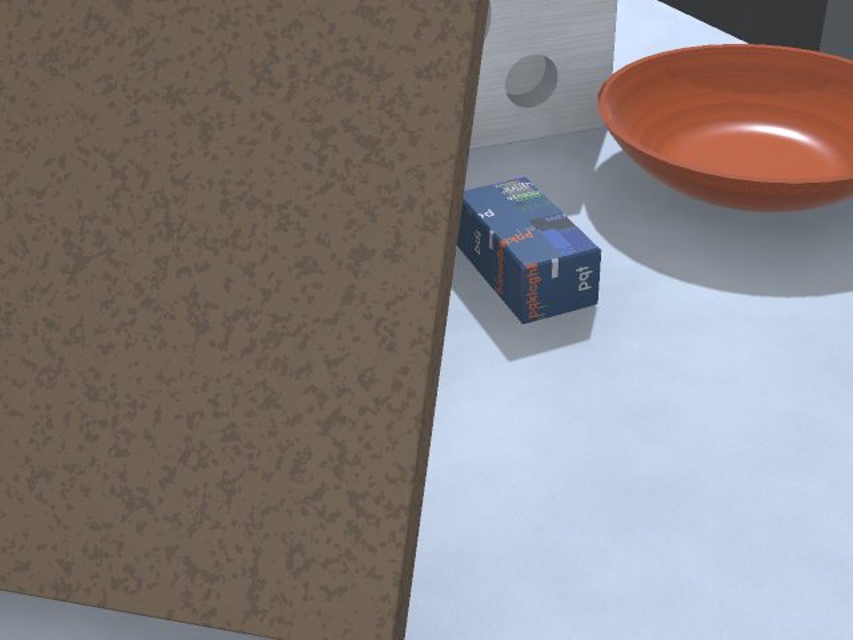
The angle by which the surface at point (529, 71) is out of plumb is 0 deg.
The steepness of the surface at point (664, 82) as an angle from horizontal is 53 deg.
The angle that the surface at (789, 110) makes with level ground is 38 deg.
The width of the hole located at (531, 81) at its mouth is 2.3 cm.
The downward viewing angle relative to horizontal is 35 deg.
